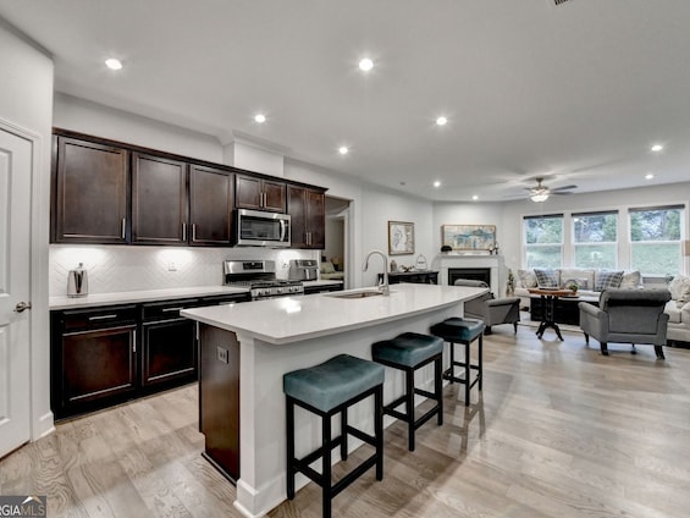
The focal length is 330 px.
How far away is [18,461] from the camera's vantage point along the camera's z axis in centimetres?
218

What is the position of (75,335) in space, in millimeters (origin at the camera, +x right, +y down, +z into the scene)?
(-2136, 608, 2691)

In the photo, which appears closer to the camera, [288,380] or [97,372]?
[288,380]

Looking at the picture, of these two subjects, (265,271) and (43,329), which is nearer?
(43,329)

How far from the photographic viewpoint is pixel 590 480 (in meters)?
1.82

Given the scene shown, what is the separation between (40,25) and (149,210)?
152 centimetres

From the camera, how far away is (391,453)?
214 cm

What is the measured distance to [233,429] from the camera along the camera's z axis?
1881 millimetres

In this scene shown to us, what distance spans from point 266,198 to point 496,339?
13.3 feet

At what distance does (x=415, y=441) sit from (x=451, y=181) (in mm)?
5188

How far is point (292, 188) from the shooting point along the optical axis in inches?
182

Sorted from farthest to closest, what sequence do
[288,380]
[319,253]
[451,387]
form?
[319,253] > [451,387] > [288,380]

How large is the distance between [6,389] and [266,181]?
304cm

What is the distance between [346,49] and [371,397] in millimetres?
2521

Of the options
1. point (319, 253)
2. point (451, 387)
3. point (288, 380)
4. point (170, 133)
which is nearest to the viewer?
point (288, 380)

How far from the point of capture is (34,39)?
7.80ft

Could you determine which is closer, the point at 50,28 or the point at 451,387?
the point at 50,28

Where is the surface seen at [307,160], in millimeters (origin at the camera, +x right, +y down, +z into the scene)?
(-571, -1515, 5081)

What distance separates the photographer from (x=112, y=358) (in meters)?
2.89

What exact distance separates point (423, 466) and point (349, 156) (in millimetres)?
4042

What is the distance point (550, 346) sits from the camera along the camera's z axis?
4602mm

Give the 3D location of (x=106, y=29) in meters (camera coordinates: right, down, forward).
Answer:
(-1.57, -1.52, 2.24)

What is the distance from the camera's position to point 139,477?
199cm
